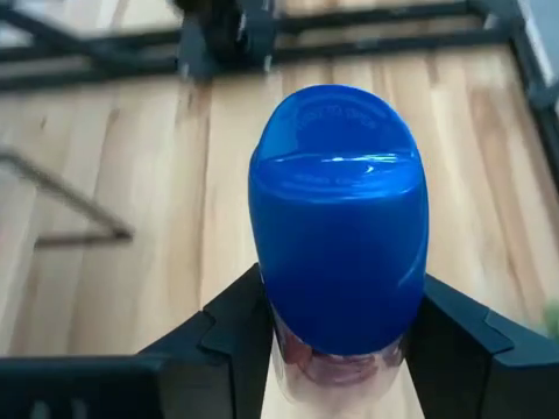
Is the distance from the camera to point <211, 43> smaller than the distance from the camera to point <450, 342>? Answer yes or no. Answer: No
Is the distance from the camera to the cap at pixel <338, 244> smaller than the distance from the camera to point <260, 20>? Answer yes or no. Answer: Yes
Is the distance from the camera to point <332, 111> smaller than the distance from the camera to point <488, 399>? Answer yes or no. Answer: No
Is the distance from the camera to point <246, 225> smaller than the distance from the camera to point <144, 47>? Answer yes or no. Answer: Yes
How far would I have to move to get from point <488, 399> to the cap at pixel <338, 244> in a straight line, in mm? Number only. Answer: 35
